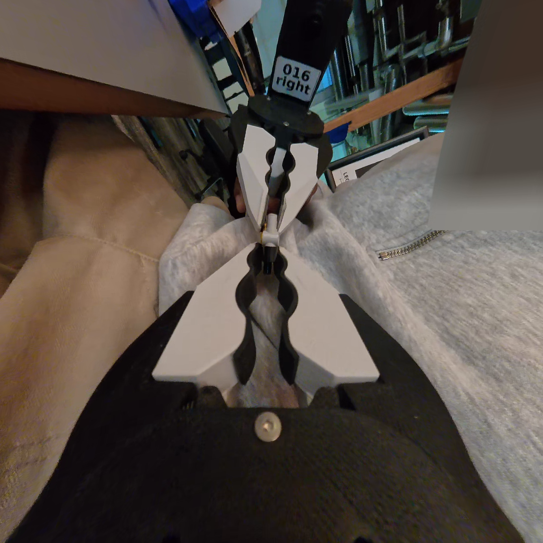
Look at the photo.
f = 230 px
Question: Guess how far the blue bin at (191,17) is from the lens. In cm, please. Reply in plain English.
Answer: That's 39.8 centimetres.

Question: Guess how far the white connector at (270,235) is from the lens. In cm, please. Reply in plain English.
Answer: That's 13.1 centimetres.

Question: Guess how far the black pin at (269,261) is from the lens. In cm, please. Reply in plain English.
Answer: That's 13.1 centimetres.

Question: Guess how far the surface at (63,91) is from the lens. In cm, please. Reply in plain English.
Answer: That's 10.9 centimetres.

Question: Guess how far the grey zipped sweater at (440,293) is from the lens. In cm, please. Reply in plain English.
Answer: That's 14.2 centimetres.

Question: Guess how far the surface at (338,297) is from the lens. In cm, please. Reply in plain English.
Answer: That's 9.3 centimetres.

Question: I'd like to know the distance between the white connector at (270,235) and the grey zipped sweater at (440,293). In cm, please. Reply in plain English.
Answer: About 11.2 centimetres.

